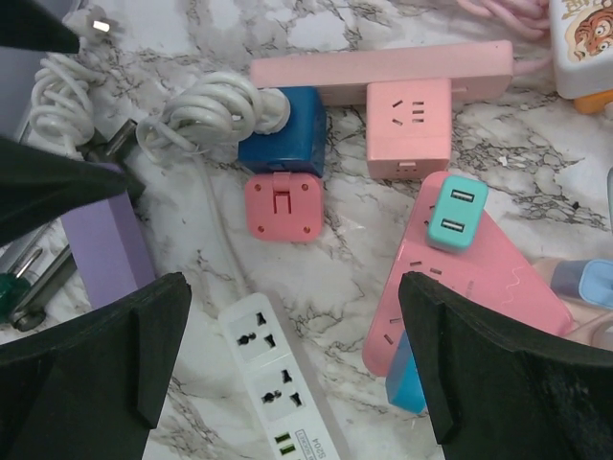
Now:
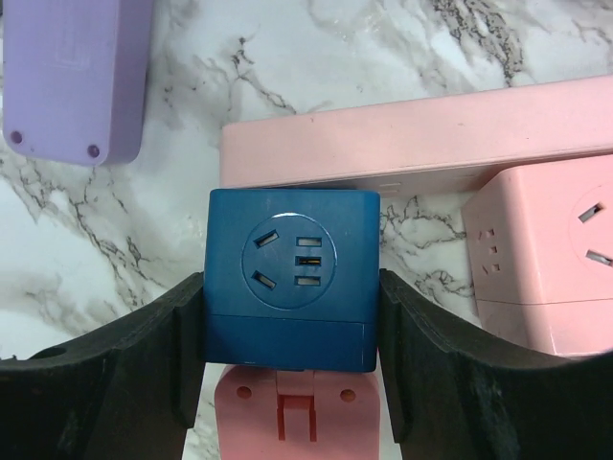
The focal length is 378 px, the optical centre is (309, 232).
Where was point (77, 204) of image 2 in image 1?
hidden
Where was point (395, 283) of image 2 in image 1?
on the gripper
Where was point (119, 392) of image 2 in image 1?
on the gripper
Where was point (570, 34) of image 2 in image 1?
[356, 201]
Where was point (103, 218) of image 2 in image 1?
hidden
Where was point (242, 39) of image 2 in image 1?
[199, 250]
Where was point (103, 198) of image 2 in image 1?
hidden
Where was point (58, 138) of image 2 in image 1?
hidden
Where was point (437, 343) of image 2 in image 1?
on the gripper
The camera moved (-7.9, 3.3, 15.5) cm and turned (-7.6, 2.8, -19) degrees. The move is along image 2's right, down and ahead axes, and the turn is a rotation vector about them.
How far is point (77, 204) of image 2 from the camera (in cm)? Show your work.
Same point in image 1: hidden, so can't triangulate
Depth ≈ 20.4 cm
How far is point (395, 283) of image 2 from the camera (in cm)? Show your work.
Same point in image 1: it moves with the camera, so can't triangulate
Depth ≈ 12.6 cm
